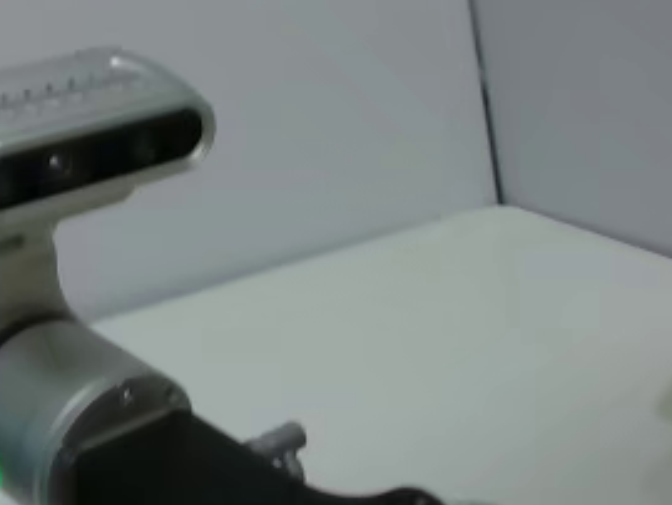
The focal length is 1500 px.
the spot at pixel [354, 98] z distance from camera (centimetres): 99.9
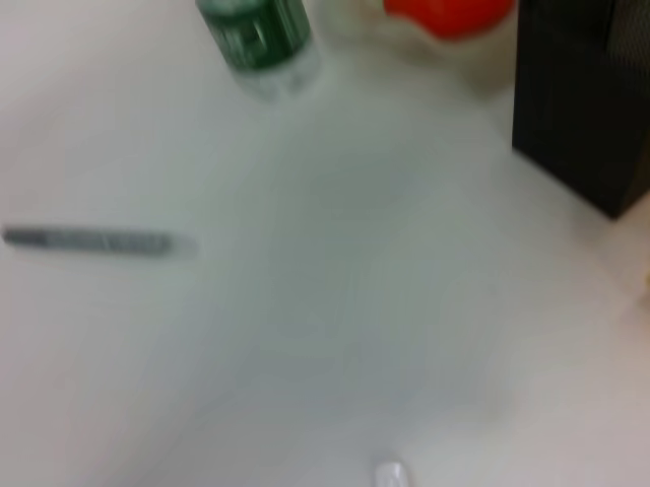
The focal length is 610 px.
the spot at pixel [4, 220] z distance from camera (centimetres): 42.5
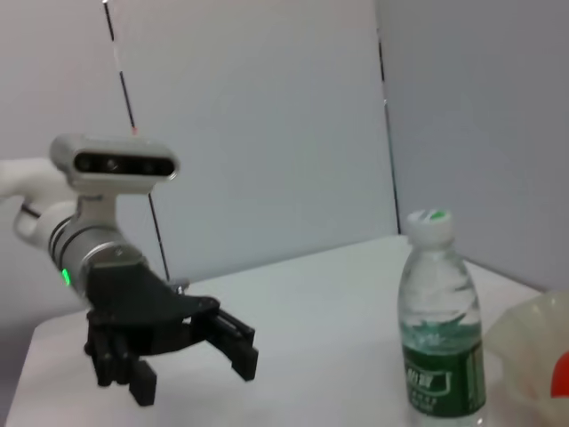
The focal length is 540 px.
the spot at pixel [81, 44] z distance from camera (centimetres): 75.0
